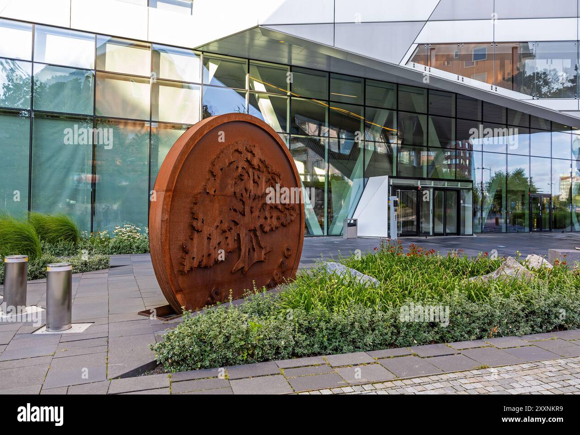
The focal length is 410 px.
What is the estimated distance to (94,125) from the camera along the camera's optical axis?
1610cm

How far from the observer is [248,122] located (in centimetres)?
750

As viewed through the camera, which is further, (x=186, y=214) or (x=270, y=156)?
(x=270, y=156)

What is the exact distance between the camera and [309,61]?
61.3ft

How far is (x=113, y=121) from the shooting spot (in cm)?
1644

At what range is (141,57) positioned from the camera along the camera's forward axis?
1680 cm

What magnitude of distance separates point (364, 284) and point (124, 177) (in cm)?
1340

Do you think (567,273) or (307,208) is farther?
(307,208)

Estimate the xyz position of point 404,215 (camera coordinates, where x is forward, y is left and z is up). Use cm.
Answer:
(2237, -628, 11)

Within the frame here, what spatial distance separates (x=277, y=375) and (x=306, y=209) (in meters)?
16.6

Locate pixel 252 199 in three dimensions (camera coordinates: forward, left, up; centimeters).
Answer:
(739, 68, 33)

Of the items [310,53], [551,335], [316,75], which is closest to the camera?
[551,335]

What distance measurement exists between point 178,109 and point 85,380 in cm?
1530

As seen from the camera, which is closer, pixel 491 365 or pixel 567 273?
pixel 491 365

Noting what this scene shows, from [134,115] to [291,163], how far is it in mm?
10825

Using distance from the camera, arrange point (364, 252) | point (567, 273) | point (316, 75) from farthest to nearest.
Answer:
point (316, 75) > point (364, 252) > point (567, 273)

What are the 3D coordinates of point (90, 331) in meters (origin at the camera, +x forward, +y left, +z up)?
(5.33, 2.61, -1.49)

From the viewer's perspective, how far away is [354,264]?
7882mm

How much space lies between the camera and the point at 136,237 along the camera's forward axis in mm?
15339

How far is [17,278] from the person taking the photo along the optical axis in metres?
6.37

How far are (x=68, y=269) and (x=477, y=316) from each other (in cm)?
546

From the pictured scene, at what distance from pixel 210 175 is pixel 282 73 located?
48.4 feet

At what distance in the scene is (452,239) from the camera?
21.2 meters
